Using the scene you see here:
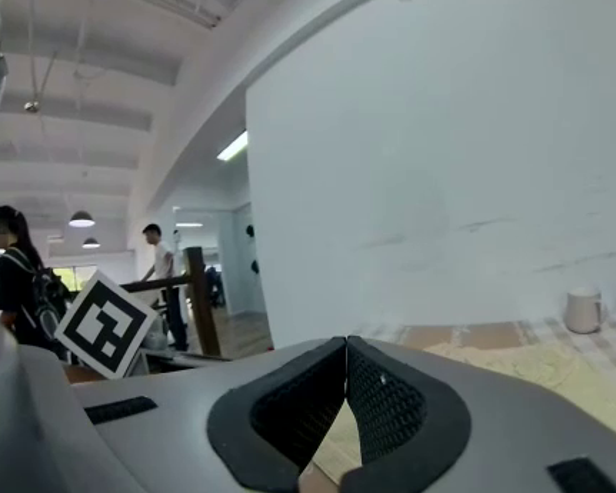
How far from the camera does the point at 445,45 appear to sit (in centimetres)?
45.1

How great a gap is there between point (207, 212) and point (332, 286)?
407.1 cm

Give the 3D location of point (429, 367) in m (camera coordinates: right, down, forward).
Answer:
(0.046, 0.049, 0.071)

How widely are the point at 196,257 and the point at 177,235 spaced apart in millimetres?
291

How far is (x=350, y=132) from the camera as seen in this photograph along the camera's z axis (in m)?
0.725

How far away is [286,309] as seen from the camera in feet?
3.366

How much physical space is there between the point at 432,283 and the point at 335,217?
0.413m

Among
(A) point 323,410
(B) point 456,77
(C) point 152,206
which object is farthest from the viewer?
(C) point 152,206

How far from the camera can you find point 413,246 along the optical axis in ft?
1.994

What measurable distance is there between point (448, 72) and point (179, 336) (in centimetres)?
286.3

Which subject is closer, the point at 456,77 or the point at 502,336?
the point at 502,336

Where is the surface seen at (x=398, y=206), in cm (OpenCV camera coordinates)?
(28.2, -12.6, 63.2)

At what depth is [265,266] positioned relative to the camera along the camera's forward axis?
3.654ft

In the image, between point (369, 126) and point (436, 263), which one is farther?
point (369, 126)

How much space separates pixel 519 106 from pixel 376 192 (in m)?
0.517

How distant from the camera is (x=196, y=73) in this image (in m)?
1.784

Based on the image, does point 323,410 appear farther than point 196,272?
No

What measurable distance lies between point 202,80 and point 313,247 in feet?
6.555

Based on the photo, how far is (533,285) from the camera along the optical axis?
1.244ft

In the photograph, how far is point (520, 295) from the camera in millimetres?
404

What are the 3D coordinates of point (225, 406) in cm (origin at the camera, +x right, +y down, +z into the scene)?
(-2.6, 4.8, 5.7)

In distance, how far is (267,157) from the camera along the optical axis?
105.6cm

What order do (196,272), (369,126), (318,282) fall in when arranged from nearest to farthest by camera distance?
(369,126), (318,282), (196,272)
